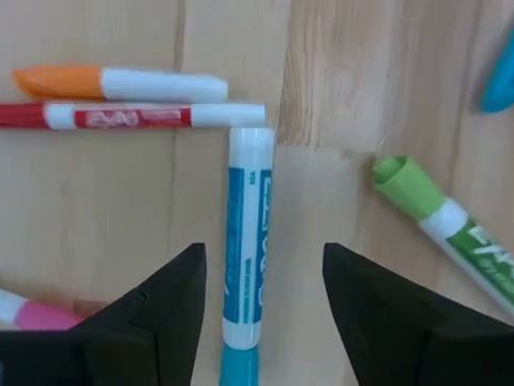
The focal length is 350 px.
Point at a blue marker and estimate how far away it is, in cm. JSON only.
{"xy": [253, 140], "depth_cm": 13.6}
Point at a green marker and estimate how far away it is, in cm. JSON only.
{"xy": [485, 261], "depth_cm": 13.9}
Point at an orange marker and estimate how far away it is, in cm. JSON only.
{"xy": [48, 82], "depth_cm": 14.0}
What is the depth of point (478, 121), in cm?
14.8
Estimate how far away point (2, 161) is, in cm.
15.4
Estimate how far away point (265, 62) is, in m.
0.147
